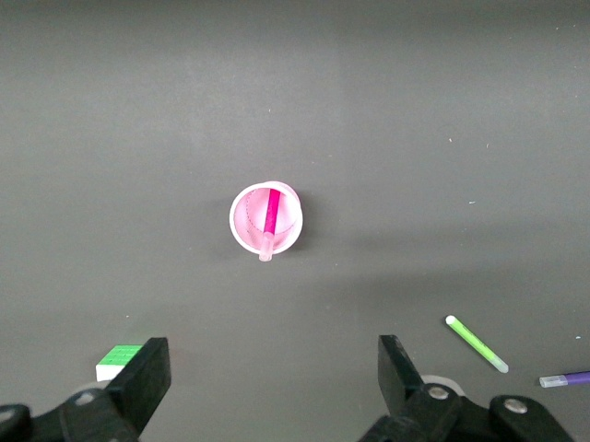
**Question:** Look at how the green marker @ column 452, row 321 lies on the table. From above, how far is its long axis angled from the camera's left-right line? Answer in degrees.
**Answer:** 42°

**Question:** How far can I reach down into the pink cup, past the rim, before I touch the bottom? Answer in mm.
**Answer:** 95 millimetres

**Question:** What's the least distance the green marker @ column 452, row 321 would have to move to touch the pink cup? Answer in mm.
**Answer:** 277 millimetres

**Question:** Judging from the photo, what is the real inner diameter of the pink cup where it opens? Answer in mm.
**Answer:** 81 millimetres

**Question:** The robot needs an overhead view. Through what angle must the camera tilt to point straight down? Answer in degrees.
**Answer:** 10°

